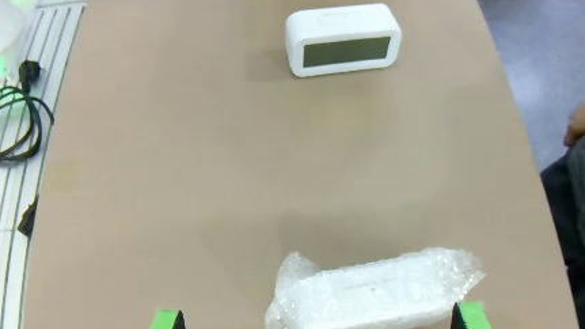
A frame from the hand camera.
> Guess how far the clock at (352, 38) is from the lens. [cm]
57 cm
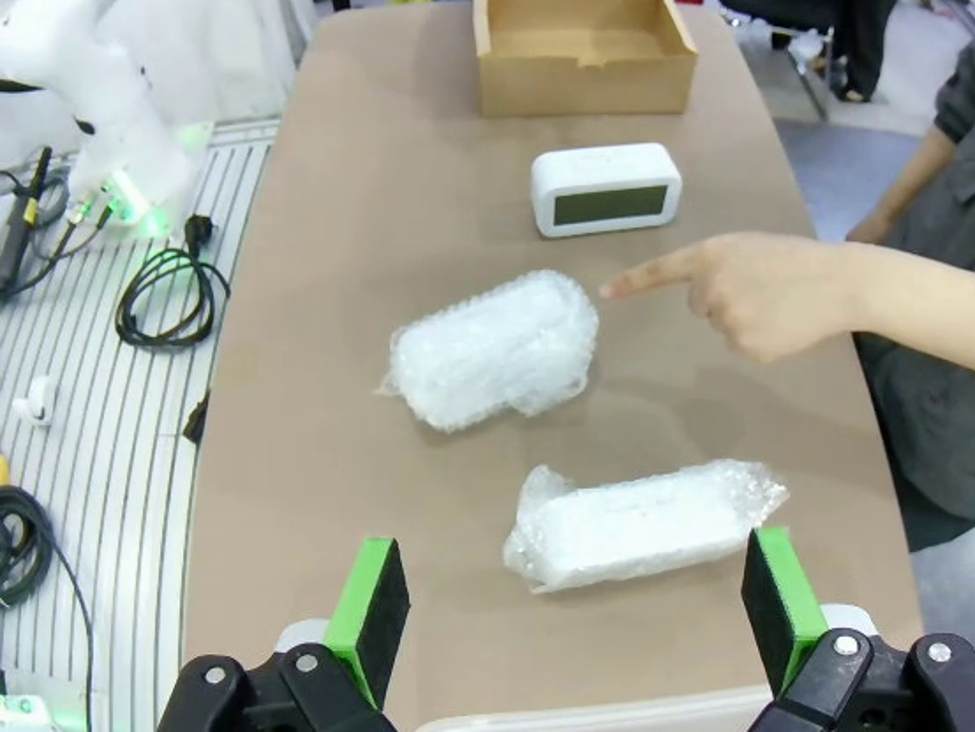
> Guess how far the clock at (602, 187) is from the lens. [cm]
57 cm
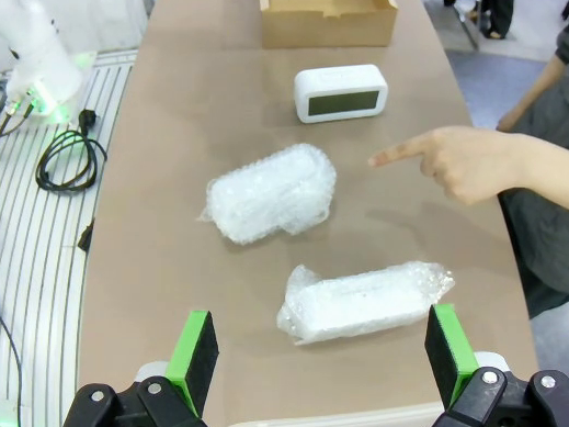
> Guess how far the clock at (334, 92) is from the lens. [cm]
56 cm
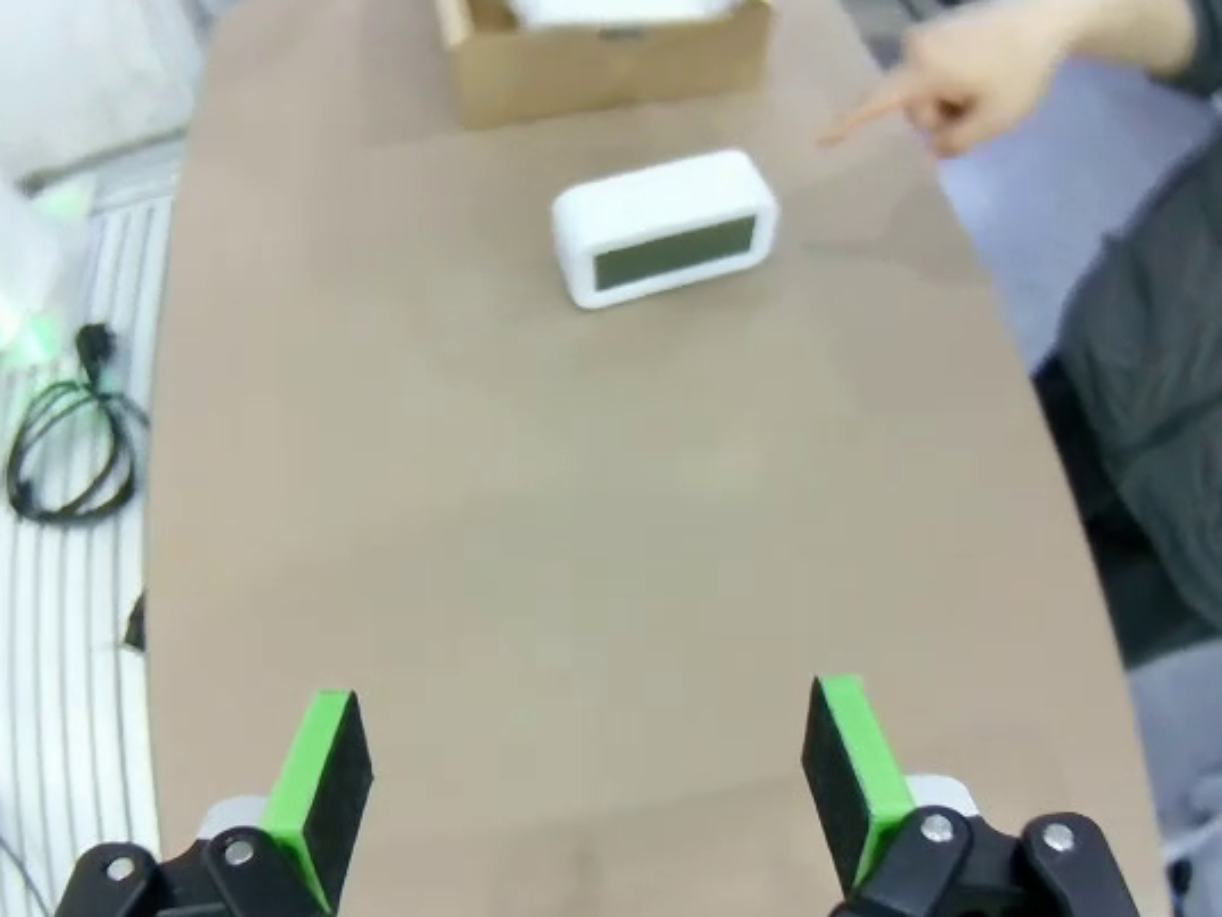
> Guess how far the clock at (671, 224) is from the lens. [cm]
48 cm
